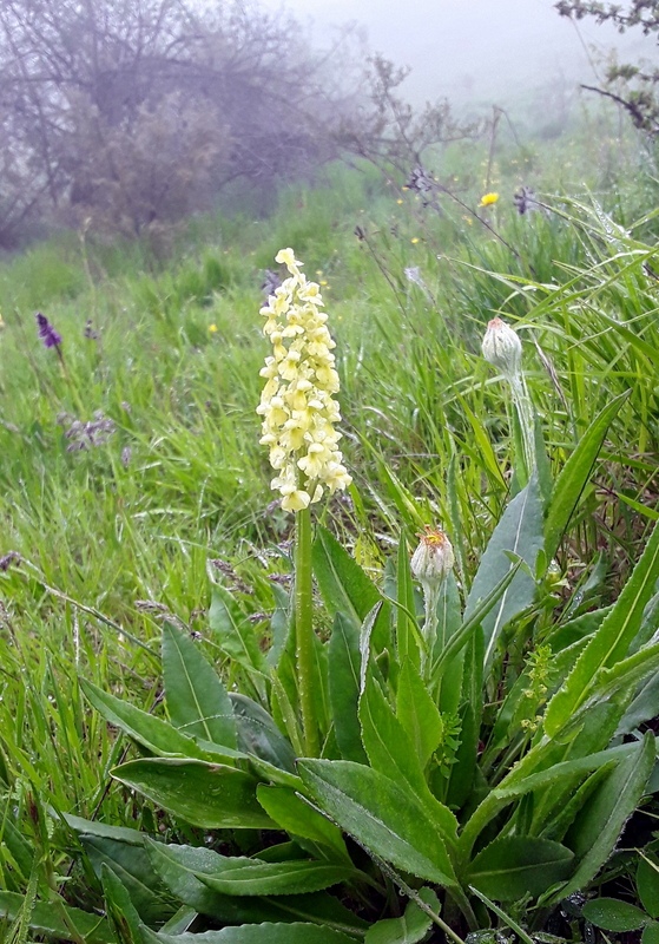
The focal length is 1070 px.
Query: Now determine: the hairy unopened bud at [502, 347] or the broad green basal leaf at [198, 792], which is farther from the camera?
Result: the hairy unopened bud
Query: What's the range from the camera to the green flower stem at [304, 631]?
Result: roughly 395mm
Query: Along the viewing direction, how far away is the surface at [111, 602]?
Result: roughly 652mm
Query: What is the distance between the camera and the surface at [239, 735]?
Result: roughly 451mm
